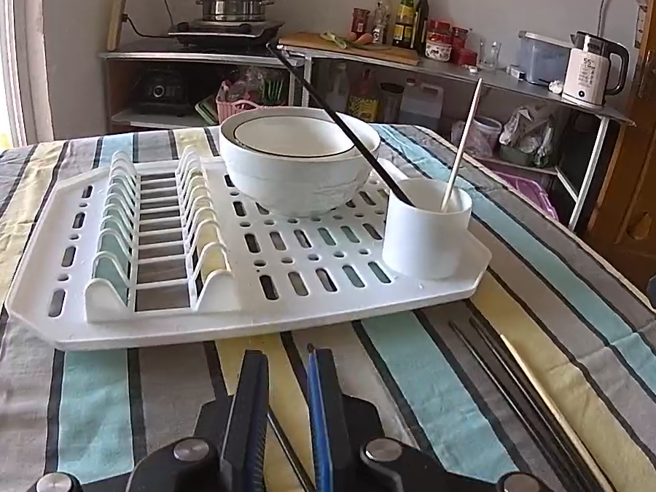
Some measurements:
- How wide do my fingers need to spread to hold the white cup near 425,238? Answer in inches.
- Best guess: 2.5 inches.
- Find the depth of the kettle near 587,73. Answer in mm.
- The camera is 1107 millimeters from the kettle near 587,73.
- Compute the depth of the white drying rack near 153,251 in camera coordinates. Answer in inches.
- That's 14.4 inches.
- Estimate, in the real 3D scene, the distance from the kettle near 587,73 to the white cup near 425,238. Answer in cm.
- I get 125.1 centimeters.
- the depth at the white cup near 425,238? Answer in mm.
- I'd estimate 332 millimeters.
